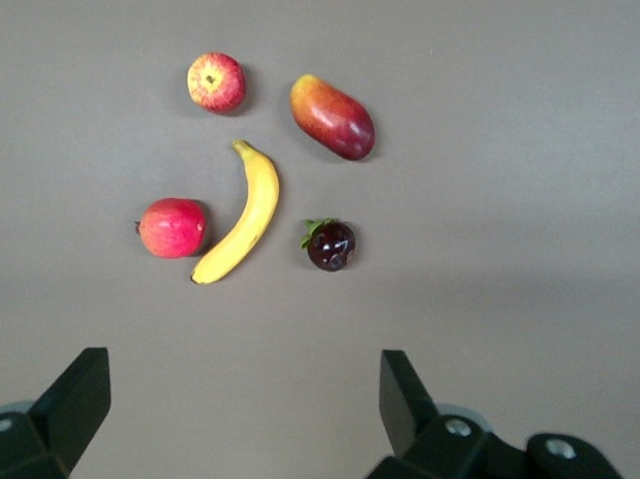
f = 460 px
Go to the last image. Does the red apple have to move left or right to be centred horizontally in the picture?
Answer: right
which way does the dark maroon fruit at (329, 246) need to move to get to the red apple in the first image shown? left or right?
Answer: left
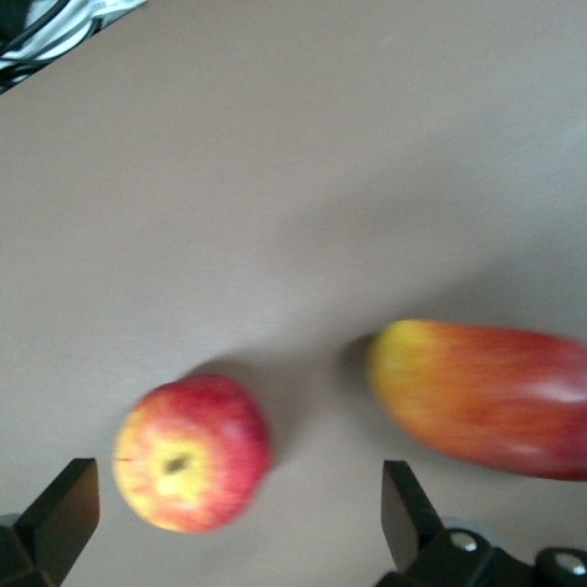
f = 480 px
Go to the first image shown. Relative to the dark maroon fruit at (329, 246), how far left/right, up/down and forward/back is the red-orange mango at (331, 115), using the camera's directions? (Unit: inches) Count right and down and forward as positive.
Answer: [+0.1, -5.9, -0.4]
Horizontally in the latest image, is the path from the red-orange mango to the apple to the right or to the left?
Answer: left
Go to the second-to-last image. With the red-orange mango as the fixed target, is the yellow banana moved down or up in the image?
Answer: up
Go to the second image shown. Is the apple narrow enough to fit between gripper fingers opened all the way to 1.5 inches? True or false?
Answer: false
